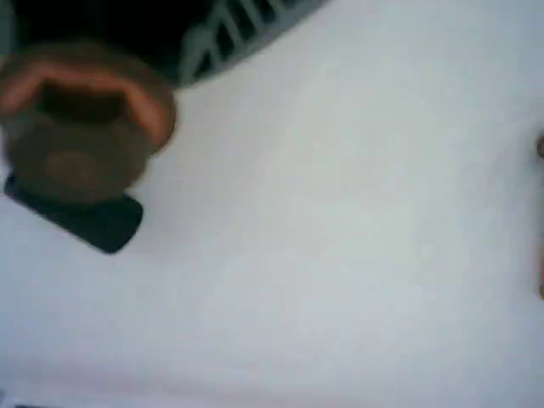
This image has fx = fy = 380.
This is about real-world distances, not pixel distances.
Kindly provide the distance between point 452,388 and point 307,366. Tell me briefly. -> Around 0.074 metres.
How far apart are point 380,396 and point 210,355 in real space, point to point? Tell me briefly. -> About 0.095 metres, straight-line.
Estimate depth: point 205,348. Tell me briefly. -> About 0.224 metres.
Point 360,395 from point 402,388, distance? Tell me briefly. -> Around 0.022 metres.
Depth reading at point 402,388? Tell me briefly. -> Maybe 0.198 metres.
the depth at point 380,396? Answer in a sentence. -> It's roughly 0.197 metres from the lens.
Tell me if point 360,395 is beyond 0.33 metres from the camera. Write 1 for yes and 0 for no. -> 0
